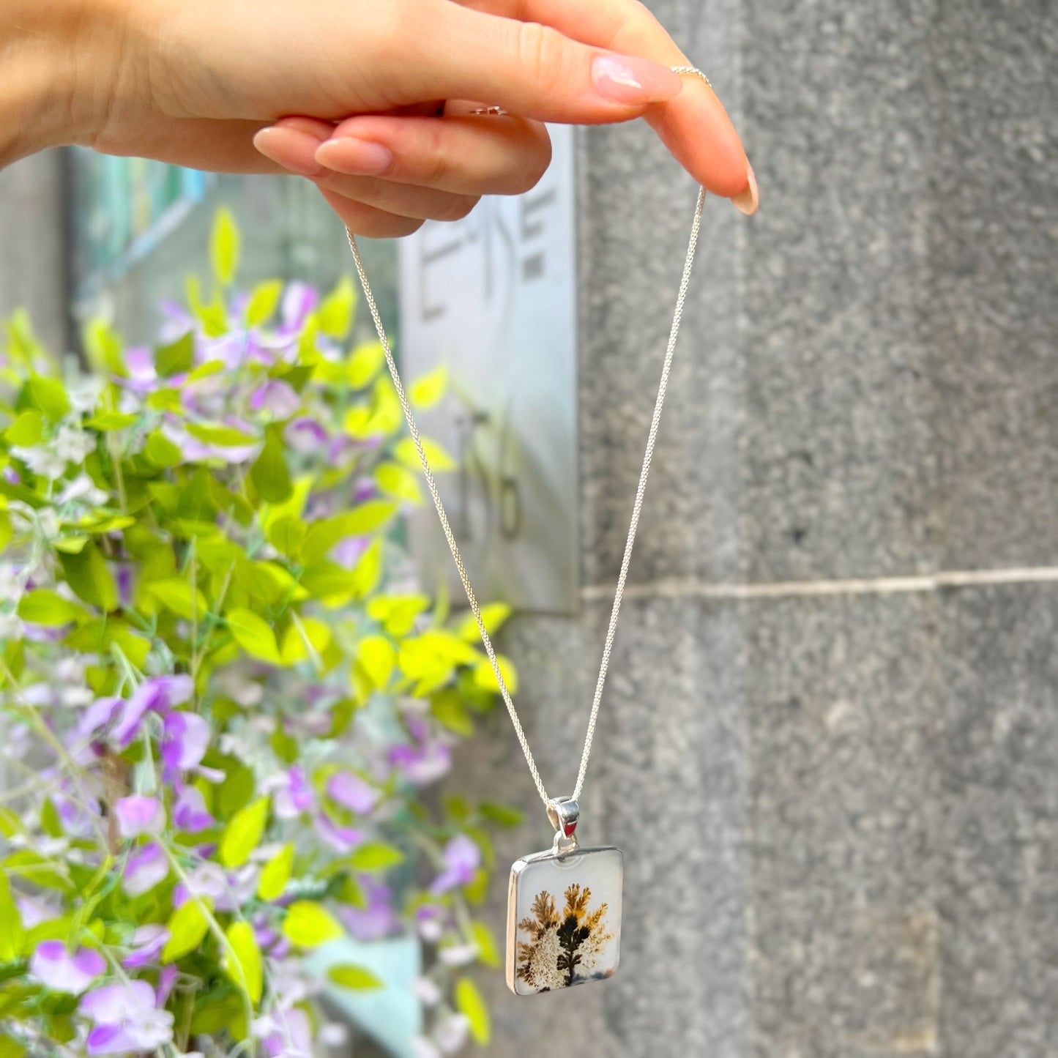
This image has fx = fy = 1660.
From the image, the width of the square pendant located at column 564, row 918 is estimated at 24 millimetres.
